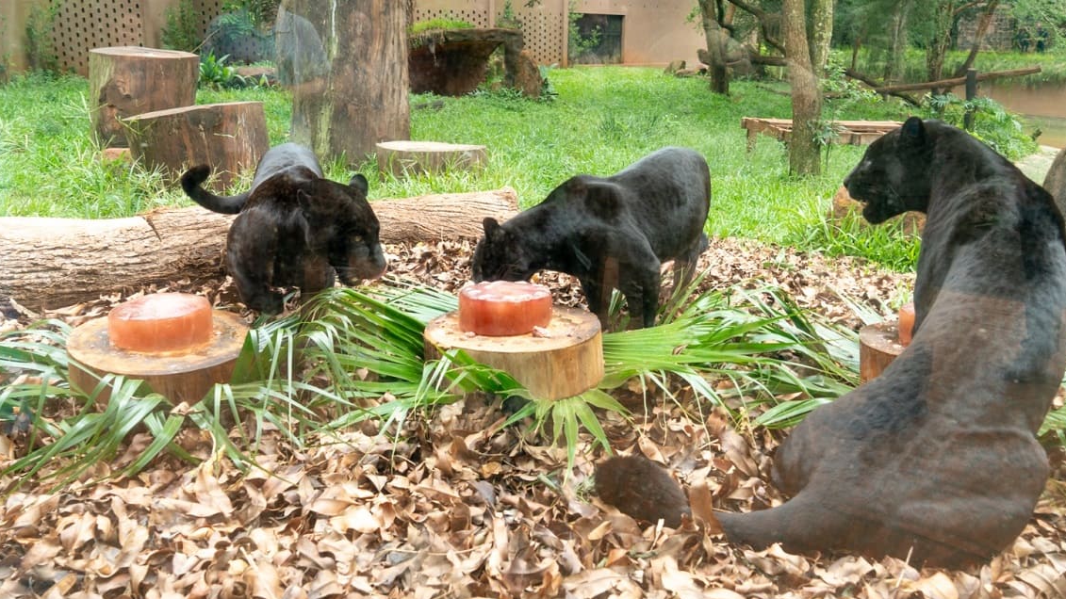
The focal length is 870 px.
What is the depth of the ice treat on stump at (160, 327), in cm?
315.0
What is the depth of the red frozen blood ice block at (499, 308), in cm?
332.4
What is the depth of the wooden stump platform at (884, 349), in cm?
321.3
